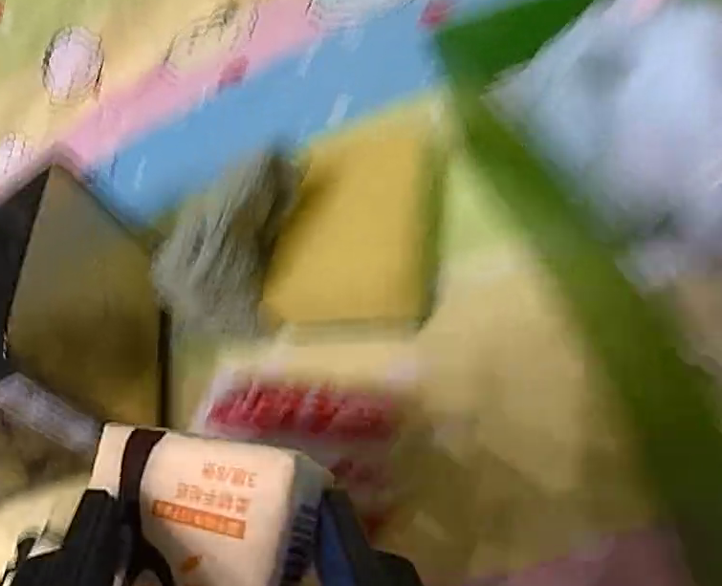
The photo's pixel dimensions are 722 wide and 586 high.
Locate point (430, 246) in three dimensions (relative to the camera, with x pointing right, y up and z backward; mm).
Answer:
(30, 20, -246)

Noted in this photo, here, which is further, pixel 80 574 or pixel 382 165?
pixel 382 165

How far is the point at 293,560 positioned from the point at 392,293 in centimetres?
13.0

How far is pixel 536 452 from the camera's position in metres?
0.184

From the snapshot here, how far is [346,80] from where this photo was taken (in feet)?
1.175

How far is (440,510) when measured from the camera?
0.185 meters

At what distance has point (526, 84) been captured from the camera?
0.701 ft

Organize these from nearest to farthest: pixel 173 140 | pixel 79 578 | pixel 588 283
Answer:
1. pixel 79 578
2. pixel 588 283
3. pixel 173 140

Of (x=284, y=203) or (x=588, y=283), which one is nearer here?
(x=588, y=283)

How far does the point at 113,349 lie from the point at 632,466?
0.666 feet

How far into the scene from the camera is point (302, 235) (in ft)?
0.795

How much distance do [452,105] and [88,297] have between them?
172 millimetres

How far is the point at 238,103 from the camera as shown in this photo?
39.1 cm

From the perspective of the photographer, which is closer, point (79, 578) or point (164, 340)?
point (79, 578)

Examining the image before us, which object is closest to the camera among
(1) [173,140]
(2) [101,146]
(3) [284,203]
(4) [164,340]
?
(3) [284,203]

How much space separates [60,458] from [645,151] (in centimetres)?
25.0

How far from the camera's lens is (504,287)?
22.8cm

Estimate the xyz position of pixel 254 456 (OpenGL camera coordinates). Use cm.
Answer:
(-1.9, -3.0, -10.5)

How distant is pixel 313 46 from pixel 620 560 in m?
0.375

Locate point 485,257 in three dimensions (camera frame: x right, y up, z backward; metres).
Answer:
(0.052, 0.015, -0.239)

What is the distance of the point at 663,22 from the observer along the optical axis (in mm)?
155

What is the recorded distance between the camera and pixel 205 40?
48.0 cm

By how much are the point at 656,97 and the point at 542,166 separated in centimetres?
4.6
